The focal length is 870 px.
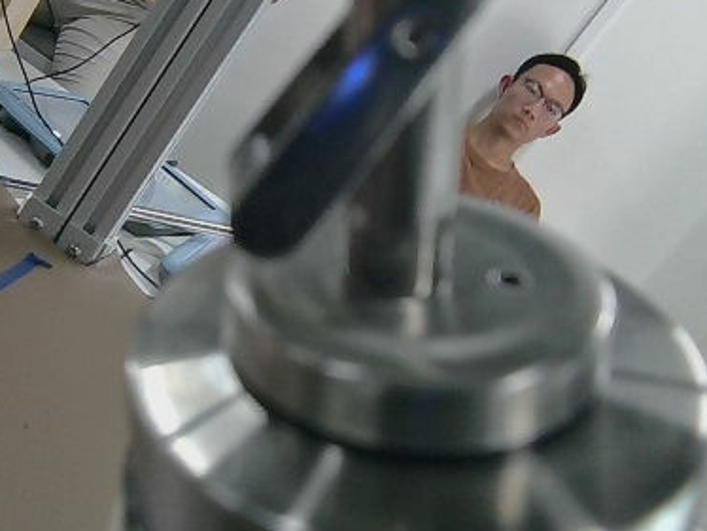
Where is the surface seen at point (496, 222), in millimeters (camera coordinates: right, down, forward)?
(25, -8, 157)

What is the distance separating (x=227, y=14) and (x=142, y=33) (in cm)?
5.9

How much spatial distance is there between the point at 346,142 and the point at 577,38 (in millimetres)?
2417

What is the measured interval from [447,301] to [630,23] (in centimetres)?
243.9

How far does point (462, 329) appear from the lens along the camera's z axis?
0.433 feet

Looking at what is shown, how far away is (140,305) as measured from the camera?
0.625 meters

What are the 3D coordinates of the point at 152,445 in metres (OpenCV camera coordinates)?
(-0.030, 0.027, 0.131)

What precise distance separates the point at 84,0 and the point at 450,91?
5.072 ft

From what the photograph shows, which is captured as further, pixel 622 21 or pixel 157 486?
pixel 622 21

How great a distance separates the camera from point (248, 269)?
0.144 m

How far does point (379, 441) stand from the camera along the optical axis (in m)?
0.124

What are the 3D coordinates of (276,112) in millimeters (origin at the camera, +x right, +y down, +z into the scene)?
(-11, -23, 130)

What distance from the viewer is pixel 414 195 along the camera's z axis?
0.132m

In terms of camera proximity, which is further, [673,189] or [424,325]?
[673,189]

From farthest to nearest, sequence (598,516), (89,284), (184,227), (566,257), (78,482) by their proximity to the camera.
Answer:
(184,227) → (89,284) → (78,482) → (566,257) → (598,516)

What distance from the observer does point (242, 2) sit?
559 mm

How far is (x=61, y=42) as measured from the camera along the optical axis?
1504 mm

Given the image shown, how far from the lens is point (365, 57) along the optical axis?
0.121 metres

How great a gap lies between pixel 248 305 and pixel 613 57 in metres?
2.442

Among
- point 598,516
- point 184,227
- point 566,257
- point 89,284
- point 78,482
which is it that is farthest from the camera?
point 184,227

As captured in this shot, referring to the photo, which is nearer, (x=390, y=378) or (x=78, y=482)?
(x=390, y=378)

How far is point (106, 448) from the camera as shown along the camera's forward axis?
47.0 centimetres

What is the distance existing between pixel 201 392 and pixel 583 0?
2.424 meters
